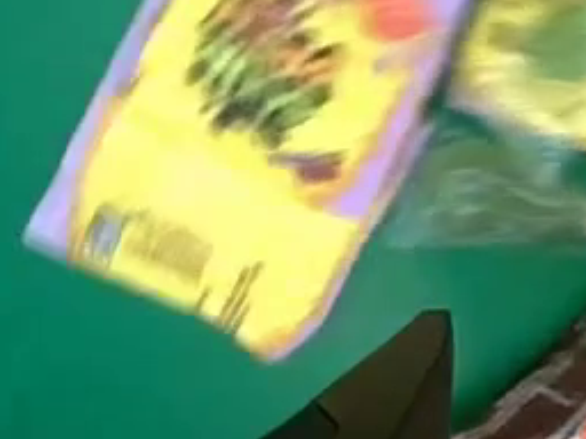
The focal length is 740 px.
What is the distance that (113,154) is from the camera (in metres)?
0.209

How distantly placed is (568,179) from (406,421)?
5.45 inches

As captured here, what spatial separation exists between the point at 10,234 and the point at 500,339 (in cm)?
14.0

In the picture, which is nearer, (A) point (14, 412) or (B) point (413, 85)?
(B) point (413, 85)

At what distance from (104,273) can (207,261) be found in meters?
0.030

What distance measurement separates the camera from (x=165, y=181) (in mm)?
204

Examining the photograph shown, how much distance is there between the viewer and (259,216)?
0.658 feet

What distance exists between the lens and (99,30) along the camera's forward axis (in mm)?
209

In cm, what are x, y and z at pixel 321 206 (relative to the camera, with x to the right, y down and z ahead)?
(0.8, -0.3, 19.9)

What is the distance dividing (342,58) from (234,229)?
0.055 metres

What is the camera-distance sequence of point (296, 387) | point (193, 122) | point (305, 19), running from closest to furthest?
1. point (305, 19)
2. point (193, 122)
3. point (296, 387)

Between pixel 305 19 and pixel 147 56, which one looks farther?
pixel 147 56

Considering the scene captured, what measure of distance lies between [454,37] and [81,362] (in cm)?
14.0

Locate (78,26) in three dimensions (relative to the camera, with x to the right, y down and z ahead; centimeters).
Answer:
(-5.4, -5.1, 21.0)

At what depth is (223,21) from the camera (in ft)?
0.612

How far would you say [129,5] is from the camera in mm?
206

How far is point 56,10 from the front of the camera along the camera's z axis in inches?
8.29

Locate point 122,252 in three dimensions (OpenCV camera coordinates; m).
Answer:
(-0.044, 0.009, 0.213)

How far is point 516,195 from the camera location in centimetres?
19.3

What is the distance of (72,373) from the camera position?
0.760 feet

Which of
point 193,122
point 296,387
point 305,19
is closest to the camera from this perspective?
point 305,19

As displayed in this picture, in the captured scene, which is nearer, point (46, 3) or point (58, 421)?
point (46, 3)

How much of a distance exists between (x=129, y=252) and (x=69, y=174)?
0.026 m
